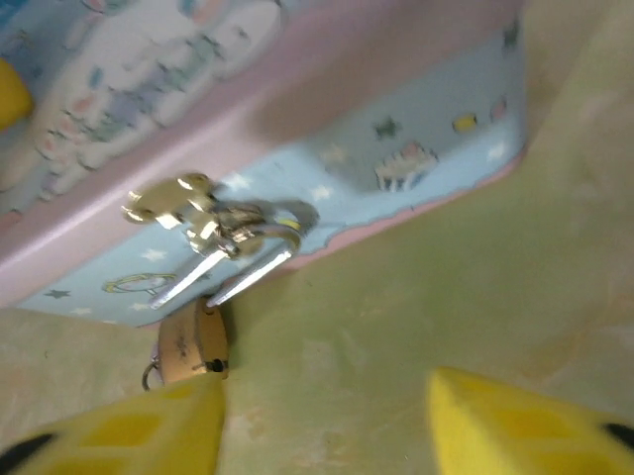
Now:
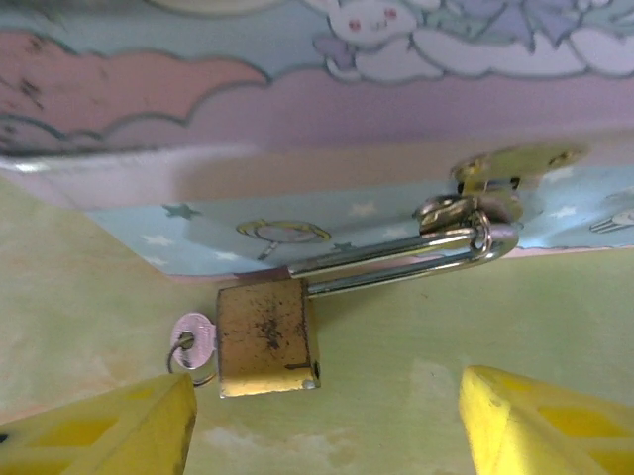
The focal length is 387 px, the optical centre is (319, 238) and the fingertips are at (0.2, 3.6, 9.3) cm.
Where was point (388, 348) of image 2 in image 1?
[285, 337]
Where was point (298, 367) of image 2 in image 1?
[198, 367]
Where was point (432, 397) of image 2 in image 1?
[319, 370]
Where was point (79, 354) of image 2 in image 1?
[110, 385]
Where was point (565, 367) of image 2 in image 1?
[435, 319]
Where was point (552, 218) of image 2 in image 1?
[322, 199]
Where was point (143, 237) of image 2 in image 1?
[72, 312]
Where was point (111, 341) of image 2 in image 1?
[124, 372]
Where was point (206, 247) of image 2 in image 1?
[117, 306]
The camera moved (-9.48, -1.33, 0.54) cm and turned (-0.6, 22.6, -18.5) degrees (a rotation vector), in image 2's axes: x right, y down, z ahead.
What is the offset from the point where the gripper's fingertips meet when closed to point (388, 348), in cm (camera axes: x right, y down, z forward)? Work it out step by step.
In image 1: (285, 337)
Lens distortion: small
Without the rotation = (285, 337) rotated by (0.6, -22.6, 18.5) degrees = (84, 301)
Shift in x = 84 − 388 = -304 px
Pixels from centre = 84 − 319 = -235 px
Depth = (focal length × move right − pixels from centre × move ahead) ÷ shift = (387 × (-9.48) − (-235) × 0.54) ÷ (-304) = (-3668.76 − (-126.9)) ÷ (-304) = -3541.86 ÷ (-304) = 11.7 cm
Right of the camera = (x − centre x) × depth ÷ focal length = (388 − 319) × 11.7 ÷ 387 = 2.1 cm
Down from the camera = (y − centre y) × depth ÷ focal length = (348 − 238) × 11.7 ÷ 387 = 3.3 cm
Offset = (right, down, depth) − fingertips = (2.1, 3.3, 11.7) − (0.2, 3.6, 9.3) = (1.9, -0.3, 2.4) cm
Between the fingers? no
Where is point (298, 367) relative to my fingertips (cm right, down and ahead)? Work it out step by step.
In image 1: (198, 367)
Lens distortion: small
Without the rotation = (198, 367) rotated by (0.6, -22.6, 18.5) degrees = (-51, 311)
Shift in x = -51 − 298 = -349 px
Pixels from centre = -51 − 319 = -370 px
Depth = (focal length × move right − pixels from centre × move ahead) ÷ shift = (387 × (-9.48) − (-370) × 0.54) ÷ (-349) = (-3668.76 − (-199.8)) ÷ (-349) = -3468.96 ÷ (-349) = 9.9 cm
Right of the camera = (x − centre x) × depth ÷ focal length = (298 − 319) × 9.9 ÷ 387 = -0.5 cm
Down from the camera = (y − centre y) × depth ÷ focal length = (367 − 238) × 9.9 ÷ 387 = 3.3 cm
Offset = (right, down, depth) − fingertips = (-0.5, 3.3, 9.9) − (0.2, 3.6, 9.3) = (-0.7, -0.3, 0.6) cm
Between the fingers? maybe
